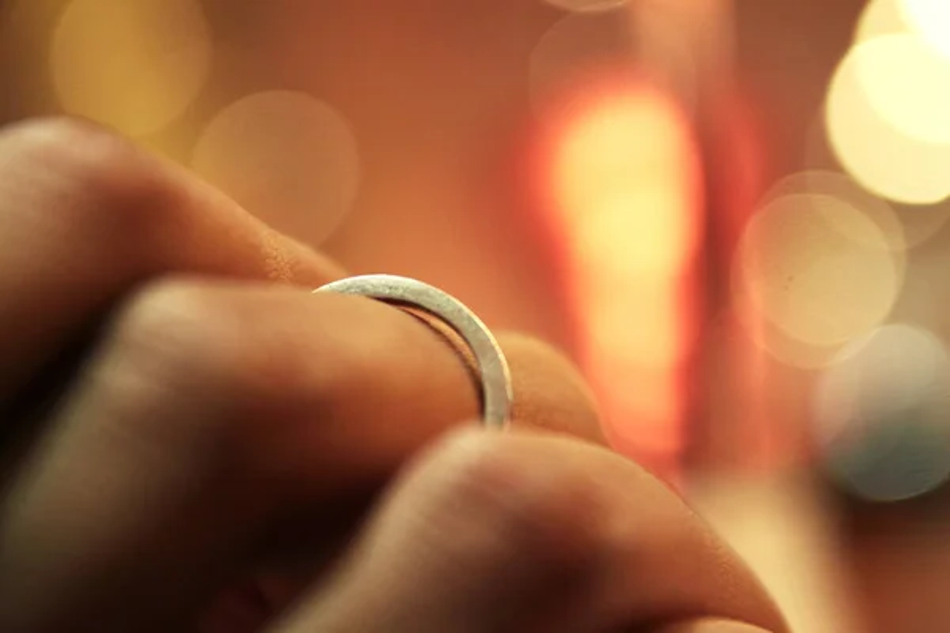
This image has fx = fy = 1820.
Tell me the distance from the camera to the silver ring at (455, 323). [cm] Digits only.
15.3
